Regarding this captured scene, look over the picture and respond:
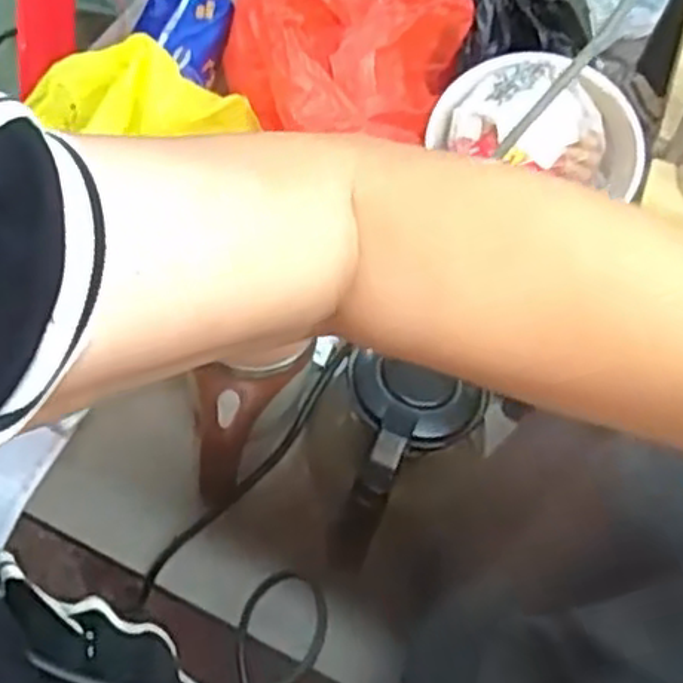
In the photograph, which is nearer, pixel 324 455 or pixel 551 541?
pixel 551 541

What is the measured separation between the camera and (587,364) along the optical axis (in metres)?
0.287

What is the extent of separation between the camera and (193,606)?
60.3 cm

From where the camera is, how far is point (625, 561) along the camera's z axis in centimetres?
39.2

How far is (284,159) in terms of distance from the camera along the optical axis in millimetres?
290

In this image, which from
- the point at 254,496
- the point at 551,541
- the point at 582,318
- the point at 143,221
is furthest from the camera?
the point at 254,496

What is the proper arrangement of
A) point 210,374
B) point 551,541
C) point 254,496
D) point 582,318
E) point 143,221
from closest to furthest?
point 143,221
point 582,318
point 551,541
point 210,374
point 254,496

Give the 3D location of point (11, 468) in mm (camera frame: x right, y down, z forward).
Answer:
(-234, 88, 619)

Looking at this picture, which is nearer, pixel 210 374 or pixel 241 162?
pixel 241 162

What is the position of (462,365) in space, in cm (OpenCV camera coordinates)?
(4.0, 0.6, 31.1)

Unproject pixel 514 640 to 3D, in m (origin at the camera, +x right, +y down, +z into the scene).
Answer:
(0.071, 0.123, 0.414)

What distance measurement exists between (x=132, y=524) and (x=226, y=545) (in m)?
0.066

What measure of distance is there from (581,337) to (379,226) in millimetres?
70

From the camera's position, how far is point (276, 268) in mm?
270

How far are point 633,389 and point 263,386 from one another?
0.310m

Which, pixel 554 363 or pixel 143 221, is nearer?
pixel 143 221

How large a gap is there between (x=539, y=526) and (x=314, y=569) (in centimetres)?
22.1

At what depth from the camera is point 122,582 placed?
611 millimetres

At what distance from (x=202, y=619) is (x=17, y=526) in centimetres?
14.5

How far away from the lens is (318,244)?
0.925 ft

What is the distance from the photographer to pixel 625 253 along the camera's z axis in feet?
0.888

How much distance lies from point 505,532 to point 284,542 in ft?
0.741

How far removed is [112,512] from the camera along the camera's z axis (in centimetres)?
63.0
